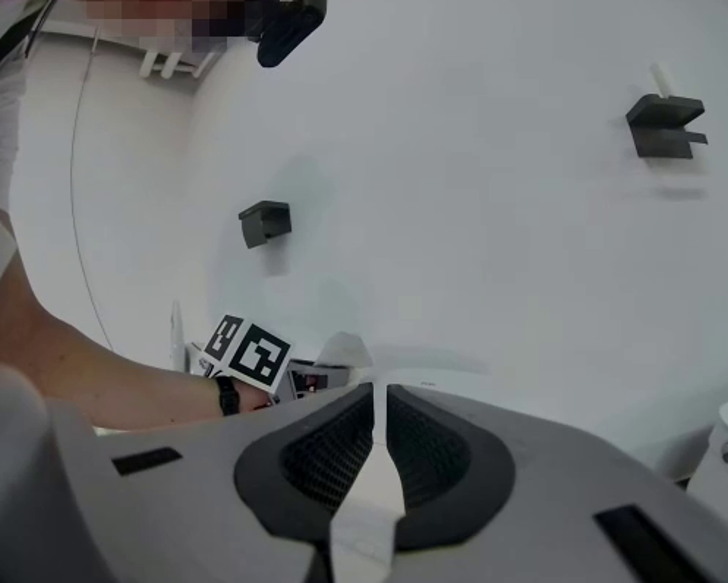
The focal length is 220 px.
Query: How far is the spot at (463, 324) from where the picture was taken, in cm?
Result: 50.8
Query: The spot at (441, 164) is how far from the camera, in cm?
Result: 46.2
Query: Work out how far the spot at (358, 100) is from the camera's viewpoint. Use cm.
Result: 53.9
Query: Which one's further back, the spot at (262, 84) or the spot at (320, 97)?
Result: spot at (262, 84)
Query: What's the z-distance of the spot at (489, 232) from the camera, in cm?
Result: 43.7
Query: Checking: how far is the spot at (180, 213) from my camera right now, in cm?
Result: 147.2
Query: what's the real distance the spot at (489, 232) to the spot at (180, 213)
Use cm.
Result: 213.5
